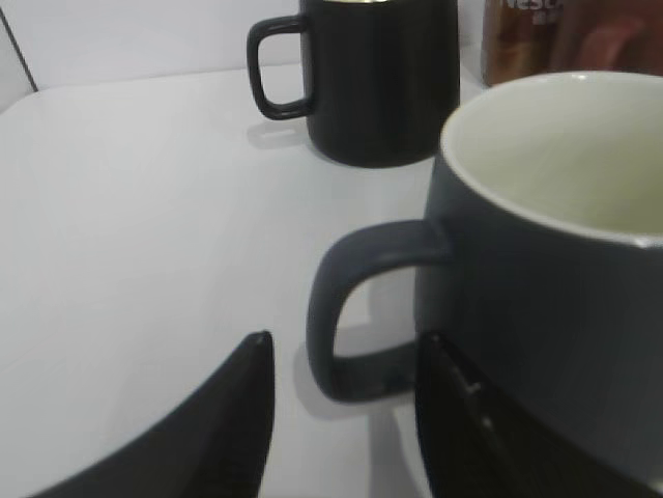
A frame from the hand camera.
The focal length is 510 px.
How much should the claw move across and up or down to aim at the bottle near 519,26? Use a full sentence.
In the plane normal to the approach direction, the tool must move to align with the bottle near 519,26 by 11.0 cm right and 8.0 cm up.
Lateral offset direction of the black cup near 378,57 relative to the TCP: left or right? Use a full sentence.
To line up with the black cup near 378,57, the gripper must shift right.
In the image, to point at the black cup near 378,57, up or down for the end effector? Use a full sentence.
Going by the hand-eye camera, the hand must shift toward the black cup near 378,57 up.
